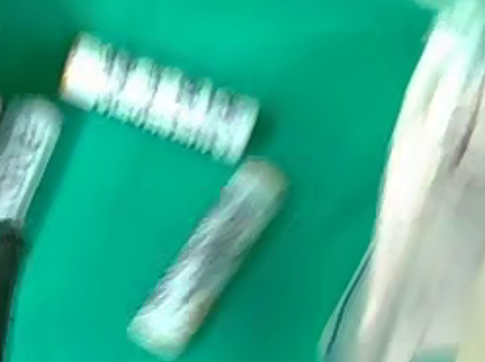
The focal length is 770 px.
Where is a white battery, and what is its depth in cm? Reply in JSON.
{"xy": [108, 80], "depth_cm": 19.2}
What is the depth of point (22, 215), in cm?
18.9
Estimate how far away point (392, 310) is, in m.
0.118
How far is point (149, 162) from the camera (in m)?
0.197
